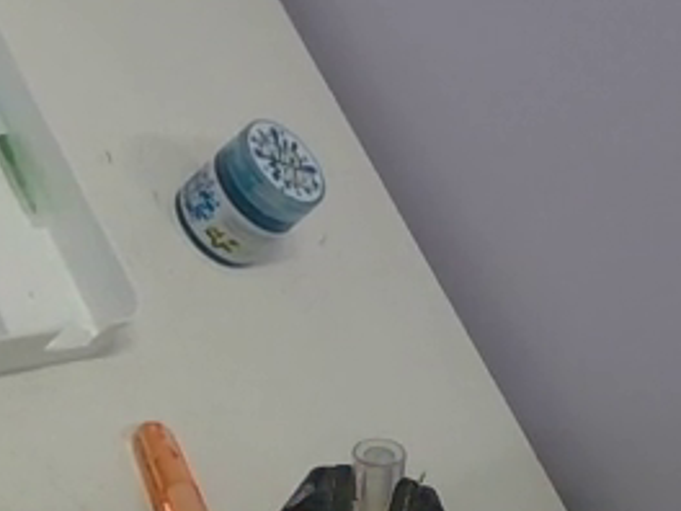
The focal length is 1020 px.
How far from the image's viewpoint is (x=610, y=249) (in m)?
0.79

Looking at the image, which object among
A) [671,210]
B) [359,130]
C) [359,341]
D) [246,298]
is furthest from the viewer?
[359,130]

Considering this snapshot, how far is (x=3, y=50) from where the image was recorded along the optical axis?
1.875 feet

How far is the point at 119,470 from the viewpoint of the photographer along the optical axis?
49.7 cm

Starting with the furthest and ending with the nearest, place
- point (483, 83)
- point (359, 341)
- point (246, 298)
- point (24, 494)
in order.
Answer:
point (483, 83), point (359, 341), point (246, 298), point (24, 494)

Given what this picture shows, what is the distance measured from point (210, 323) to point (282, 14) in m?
0.39

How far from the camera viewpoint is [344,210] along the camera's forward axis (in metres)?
0.79

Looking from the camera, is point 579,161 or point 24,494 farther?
point 579,161

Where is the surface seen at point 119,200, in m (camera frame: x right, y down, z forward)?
(-0.129, -0.031, 0.616)

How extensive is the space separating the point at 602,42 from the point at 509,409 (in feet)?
0.99

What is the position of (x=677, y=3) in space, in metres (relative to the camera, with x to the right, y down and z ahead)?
(0.248, -0.184, 0.757)

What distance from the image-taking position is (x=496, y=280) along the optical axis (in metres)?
0.85

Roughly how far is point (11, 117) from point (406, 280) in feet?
1.11

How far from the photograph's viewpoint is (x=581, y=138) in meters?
0.80

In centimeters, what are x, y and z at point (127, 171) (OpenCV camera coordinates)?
(-12.8, -4.9, 63.8)

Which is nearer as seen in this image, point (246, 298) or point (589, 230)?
point (246, 298)

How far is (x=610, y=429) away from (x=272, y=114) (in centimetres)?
36.3

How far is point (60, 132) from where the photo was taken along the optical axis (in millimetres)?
616

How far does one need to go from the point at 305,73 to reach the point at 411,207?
14.3 cm

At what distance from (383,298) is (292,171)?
0.542 feet

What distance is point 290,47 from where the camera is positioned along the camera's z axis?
88.0 cm

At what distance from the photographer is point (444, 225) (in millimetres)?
876

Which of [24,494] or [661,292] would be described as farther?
[661,292]
